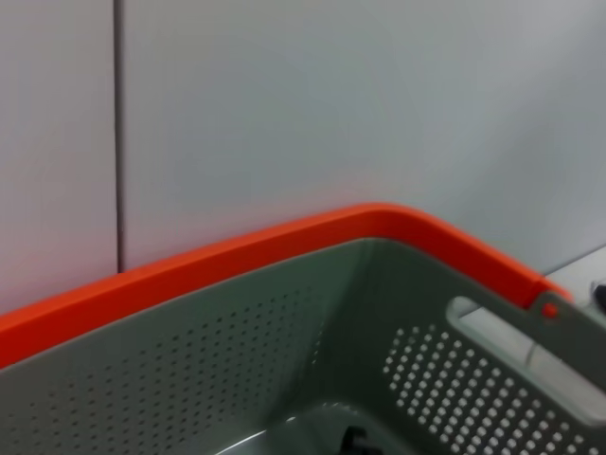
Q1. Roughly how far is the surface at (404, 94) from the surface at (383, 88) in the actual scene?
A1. 2.1cm

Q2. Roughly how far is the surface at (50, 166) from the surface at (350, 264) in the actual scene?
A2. 21.5cm

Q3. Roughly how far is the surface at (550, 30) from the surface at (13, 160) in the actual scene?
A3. 37.2cm

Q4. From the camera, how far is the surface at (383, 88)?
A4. 35.4cm

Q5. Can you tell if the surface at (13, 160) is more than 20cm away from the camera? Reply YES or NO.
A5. YES

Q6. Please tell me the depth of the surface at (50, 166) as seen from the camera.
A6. 25.3cm

